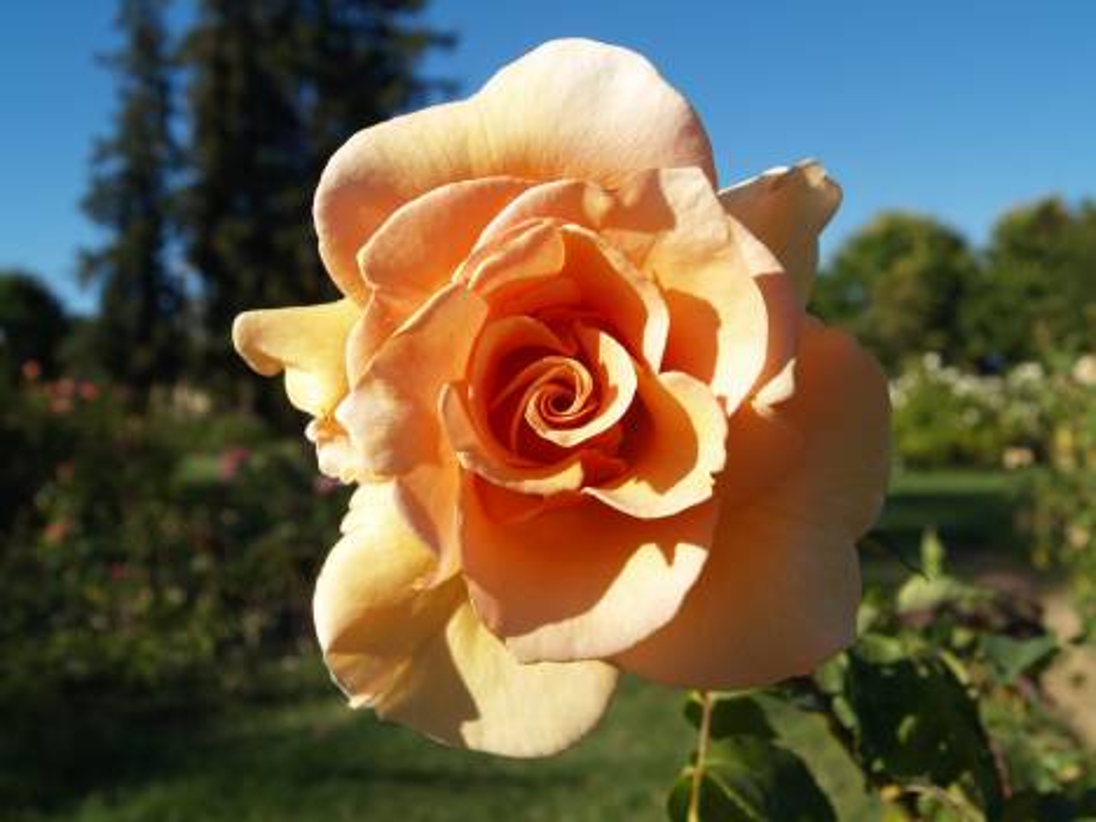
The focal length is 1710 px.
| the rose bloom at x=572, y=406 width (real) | 4 inches |
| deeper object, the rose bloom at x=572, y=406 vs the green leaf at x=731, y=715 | the green leaf |
